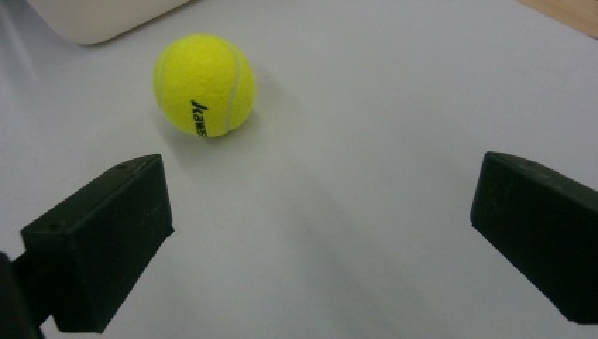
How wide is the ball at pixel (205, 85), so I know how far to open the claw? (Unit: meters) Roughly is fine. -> Maybe 0.06 m.
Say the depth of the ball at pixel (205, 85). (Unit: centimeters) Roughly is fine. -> Roughly 18 cm from the viewpoint.
